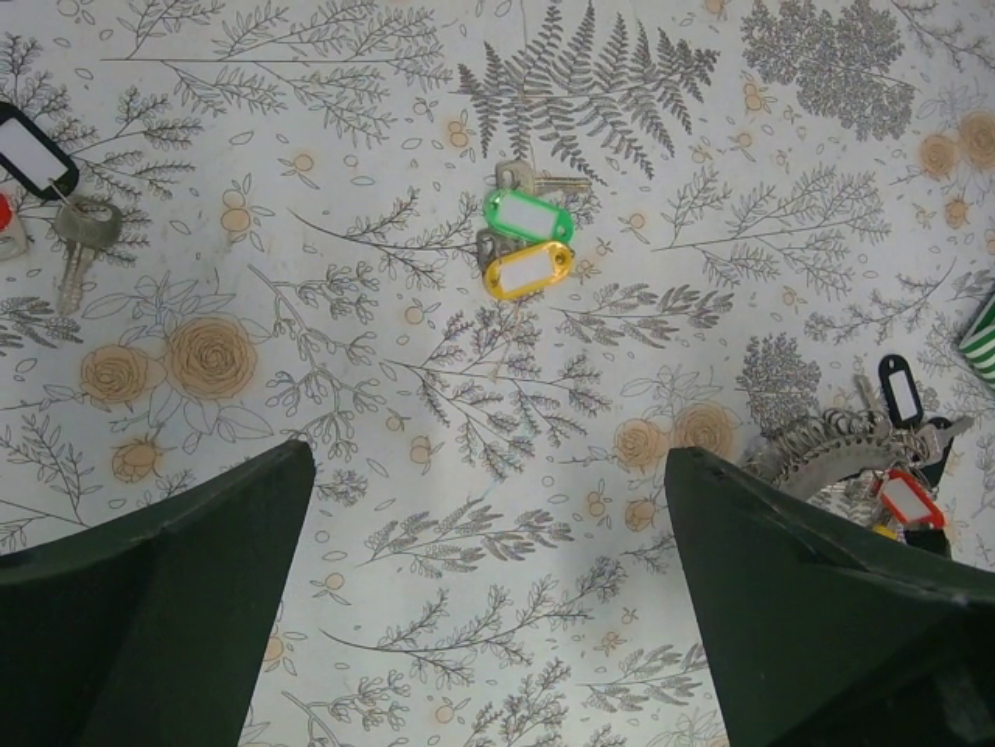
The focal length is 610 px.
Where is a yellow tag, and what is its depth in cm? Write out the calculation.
Position in the image: (540, 265)
Opposite edges: (486, 287), (571, 253)
Apparent size = sqrt((571 - 486)^2 + (287 - 253)^2) = 92 px
True size ≈ 4.9 cm
Depth = focal length * true size / apparent size = 610 * 4.9 / 92 = 32.5 cm
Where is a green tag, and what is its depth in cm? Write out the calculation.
Position in the image: (520, 217)
Opposite edges: (485, 204), (572, 233)
Apparent size = sqrt((572 - 485)^2 + (233 - 204)^2) = 92 px
True size ≈ 4.9 cm
Depth = focal length * true size / apparent size = 610 * 4.9 / 92 = 32.5 cm
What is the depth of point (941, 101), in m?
0.392
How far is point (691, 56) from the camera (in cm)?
34.4
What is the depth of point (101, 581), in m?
0.071
